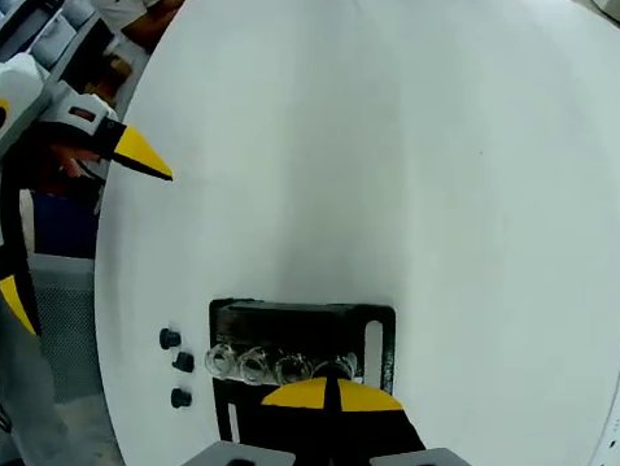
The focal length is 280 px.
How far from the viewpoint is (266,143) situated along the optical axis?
21.5 cm

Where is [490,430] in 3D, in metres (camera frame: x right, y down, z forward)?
(0.134, 0.148, 0.133)

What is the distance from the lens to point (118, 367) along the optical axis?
21.5cm

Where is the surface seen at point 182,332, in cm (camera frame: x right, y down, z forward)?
(-10.9, 8.2, 20.3)

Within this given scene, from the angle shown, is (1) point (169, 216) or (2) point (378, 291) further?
(1) point (169, 216)

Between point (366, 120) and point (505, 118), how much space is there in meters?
0.121

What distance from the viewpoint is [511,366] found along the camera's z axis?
0.461ft

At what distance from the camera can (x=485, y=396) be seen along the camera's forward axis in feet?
0.463

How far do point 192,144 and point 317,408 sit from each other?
240mm

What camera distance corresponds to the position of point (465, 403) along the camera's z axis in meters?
0.144

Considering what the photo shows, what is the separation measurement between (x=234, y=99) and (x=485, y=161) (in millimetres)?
226

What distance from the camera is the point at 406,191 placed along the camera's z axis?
182 mm

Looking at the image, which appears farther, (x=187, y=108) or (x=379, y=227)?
(x=187, y=108)

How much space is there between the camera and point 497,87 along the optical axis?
7.04 inches

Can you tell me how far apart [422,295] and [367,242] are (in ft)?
0.169

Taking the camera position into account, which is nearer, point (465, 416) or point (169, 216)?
point (465, 416)

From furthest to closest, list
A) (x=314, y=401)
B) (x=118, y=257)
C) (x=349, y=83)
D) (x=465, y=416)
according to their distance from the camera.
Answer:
(x=118, y=257) > (x=349, y=83) > (x=465, y=416) > (x=314, y=401)

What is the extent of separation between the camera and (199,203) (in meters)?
0.219

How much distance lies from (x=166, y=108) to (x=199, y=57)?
77mm

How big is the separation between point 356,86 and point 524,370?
0.264 meters

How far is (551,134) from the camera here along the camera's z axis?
160 mm

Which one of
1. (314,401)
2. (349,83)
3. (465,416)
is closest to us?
(314,401)

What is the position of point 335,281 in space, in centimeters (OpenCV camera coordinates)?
(1.7, 3.2, 18.2)
